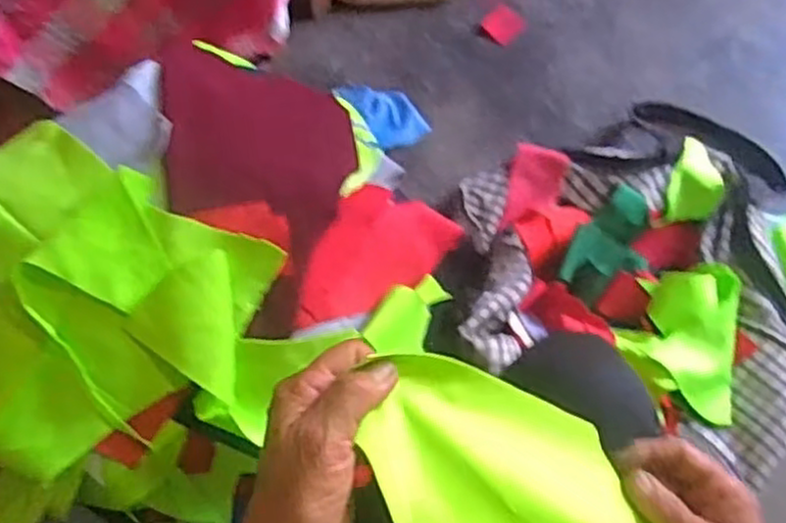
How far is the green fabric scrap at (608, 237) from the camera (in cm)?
93.4
